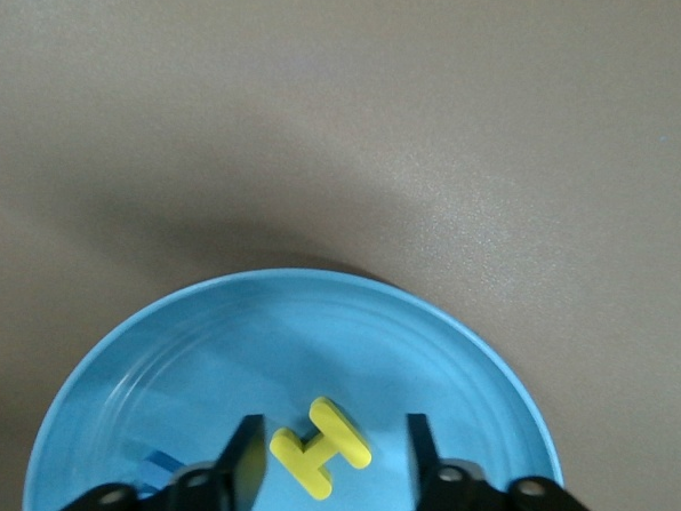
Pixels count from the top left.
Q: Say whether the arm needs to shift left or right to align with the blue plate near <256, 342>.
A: left
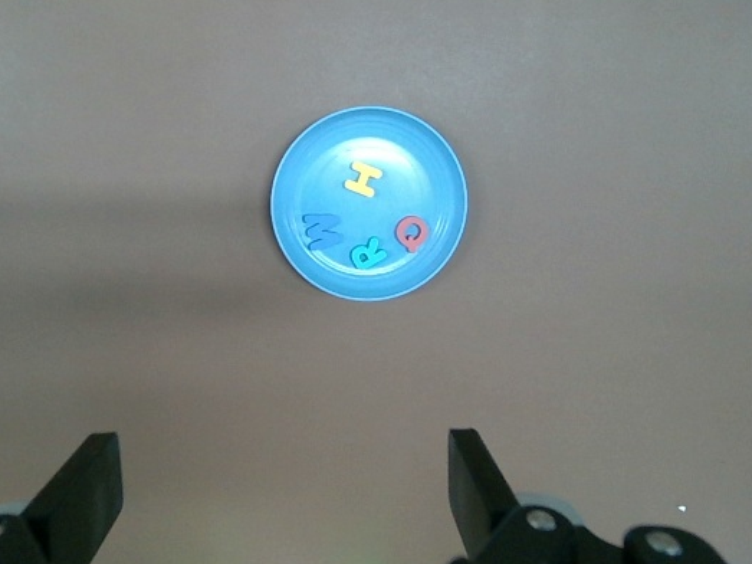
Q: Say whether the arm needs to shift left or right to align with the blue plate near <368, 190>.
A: right
